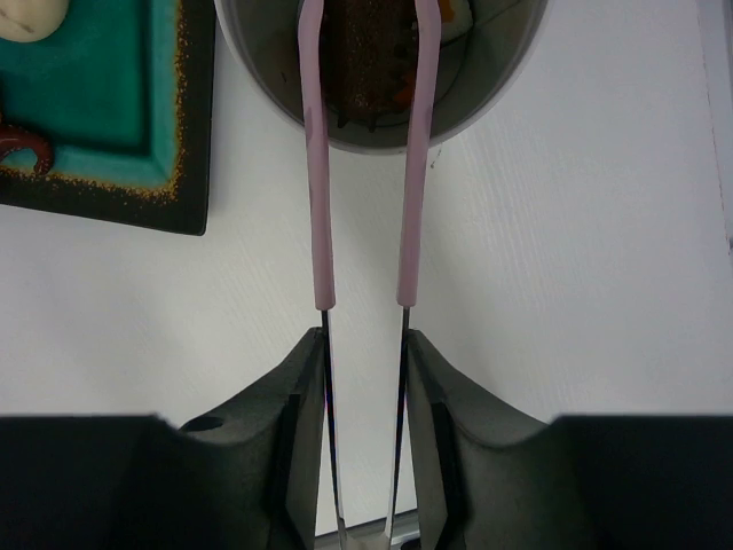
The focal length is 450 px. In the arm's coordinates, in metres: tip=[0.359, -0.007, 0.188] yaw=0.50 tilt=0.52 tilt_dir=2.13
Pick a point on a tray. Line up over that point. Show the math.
Tray: pixel (116, 86)
Where the gripper would land: (377, 221)
Gap right in the picture ≈ -0.163 m
Gap up in the picture ≈ 0.090 m
Picture right, in the arm's axes = (cos(yaw), sin(yaw)) = (cos(0.50), sin(0.50)) = (0.878, 0.479)
Picture up, in the arm's axes = (-sin(yaw), cos(yaw)) = (-0.479, 0.878)
Move = gap right × picture right + gap up × picture up = -0.163 × (0.878, 0.479) + 0.090 × (-0.479, 0.878) = (-0.186, 0.001) m
Target = tip + move = (0.359, -0.007) + (-0.186, 0.001) = (0.173, -0.006) m
Distance to move = √((-0.186)² + 0.001²) = 0.186 m
Lined up before the move (within 0.02 m)? 0.186 ≥ 0.02, so no
